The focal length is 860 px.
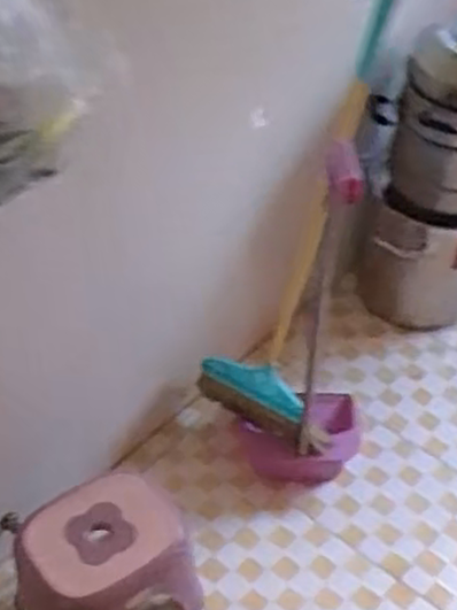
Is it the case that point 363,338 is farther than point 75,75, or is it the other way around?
point 363,338

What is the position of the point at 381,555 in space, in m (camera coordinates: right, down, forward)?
(0.306, 0.496, 1.686)

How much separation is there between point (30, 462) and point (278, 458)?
0.607m

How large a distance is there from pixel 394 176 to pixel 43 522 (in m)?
1.052

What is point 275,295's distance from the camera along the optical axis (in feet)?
5.715

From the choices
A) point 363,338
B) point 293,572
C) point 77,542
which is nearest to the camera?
point 77,542

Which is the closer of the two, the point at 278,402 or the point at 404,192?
the point at 278,402

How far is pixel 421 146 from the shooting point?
179.7 cm

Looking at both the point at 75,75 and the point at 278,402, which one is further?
the point at 278,402

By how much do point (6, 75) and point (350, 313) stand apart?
1362 millimetres

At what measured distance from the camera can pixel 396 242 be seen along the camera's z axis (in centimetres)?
195.6

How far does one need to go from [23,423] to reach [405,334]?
0.927m

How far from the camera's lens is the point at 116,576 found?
54.29 inches

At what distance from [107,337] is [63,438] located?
28.3cm

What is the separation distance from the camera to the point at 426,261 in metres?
1.970

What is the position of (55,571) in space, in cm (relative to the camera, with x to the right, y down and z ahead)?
(-28.4, 43.8, 136.2)

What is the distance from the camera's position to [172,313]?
1.832m

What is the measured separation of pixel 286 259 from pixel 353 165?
431 millimetres

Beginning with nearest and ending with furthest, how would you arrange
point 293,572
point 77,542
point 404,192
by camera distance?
point 77,542 < point 293,572 < point 404,192

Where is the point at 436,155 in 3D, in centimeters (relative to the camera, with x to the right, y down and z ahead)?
(40.2, -28.0, 180.4)

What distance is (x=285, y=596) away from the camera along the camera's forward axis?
161.2cm

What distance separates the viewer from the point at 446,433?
190.4cm

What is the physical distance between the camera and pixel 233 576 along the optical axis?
1.645 m
